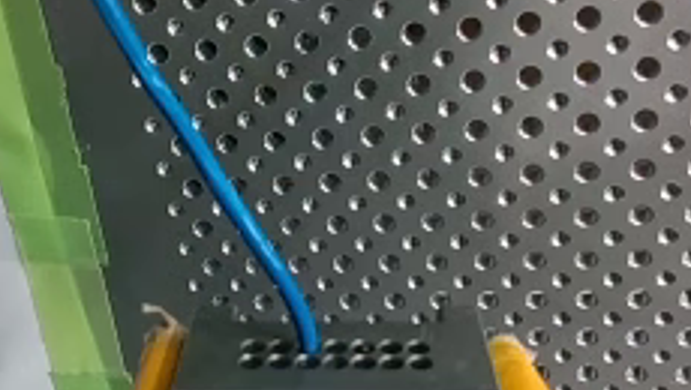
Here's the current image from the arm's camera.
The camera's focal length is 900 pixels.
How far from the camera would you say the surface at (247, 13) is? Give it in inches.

Around 13.3in.

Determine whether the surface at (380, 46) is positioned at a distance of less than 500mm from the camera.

yes

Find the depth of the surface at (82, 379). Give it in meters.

Roughly 0.449m.

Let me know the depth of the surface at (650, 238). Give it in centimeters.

Somewhere near 35.8cm.

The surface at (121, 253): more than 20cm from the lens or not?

yes

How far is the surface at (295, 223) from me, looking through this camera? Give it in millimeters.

That's 387mm.

